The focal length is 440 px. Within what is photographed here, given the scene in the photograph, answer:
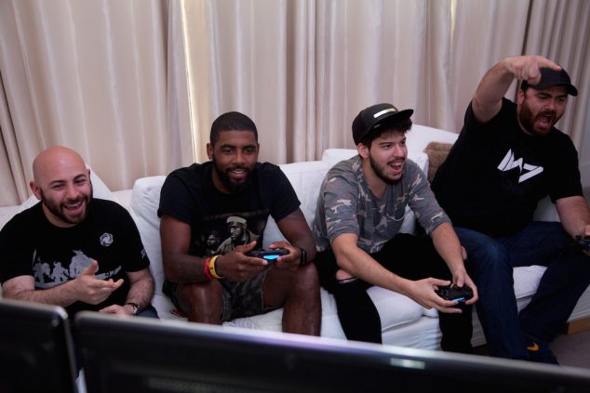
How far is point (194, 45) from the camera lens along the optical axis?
2.26m

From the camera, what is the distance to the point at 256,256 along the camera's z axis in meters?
1.41

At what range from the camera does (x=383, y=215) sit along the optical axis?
6.08ft

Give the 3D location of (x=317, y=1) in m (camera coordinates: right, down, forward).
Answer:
(0.12, -1.06, 2.39)

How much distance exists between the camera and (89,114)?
2152 millimetres

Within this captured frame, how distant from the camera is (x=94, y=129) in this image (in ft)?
7.16

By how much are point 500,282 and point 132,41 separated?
196cm

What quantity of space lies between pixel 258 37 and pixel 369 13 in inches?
27.0

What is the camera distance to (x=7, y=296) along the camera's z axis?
53.1 inches

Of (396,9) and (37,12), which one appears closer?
(37,12)

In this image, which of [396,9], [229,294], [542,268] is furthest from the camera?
[396,9]

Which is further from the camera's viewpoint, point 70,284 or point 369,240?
point 369,240

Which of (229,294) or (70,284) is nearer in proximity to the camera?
(70,284)

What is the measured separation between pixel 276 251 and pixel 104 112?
127 centimetres

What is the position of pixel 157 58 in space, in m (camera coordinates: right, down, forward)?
(-0.67, -0.68, 2.17)

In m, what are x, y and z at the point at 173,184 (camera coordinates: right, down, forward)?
(-0.45, -0.04, 1.63)

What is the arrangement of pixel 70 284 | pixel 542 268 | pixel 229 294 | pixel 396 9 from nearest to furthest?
pixel 70 284
pixel 229 294
pixel 542 268
pixel 396 9

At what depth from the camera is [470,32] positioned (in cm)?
290

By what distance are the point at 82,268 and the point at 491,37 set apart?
2788 millimetres

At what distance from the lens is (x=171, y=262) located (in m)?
1.53

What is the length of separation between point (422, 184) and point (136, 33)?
152cm

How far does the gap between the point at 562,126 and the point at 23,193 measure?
3685 millimetres

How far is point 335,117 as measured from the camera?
2.66 metres
